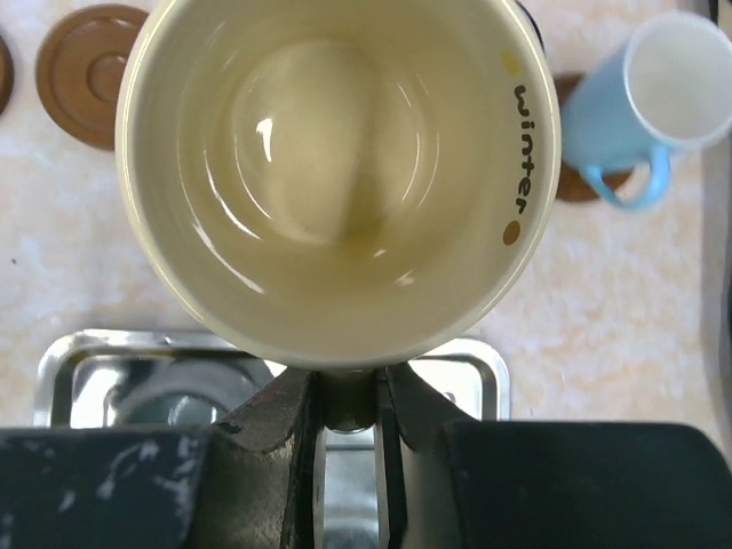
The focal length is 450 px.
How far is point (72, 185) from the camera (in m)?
0.331
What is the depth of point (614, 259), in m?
0.380
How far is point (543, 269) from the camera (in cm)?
37.2
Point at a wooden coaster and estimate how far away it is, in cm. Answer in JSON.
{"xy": [85, 50], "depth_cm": 32.8}
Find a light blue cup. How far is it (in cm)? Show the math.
Location: (657, 102)
Opposite edges: (607, 58), (693, 149)
Apparent size = √((693 - 607)² + (149 - 58)²) = 125 px
Physical size ≈ 8.1 cm
Depth = focal length · physical size / apparent size = 450 · 8.1 / 125 = 29.2 cm
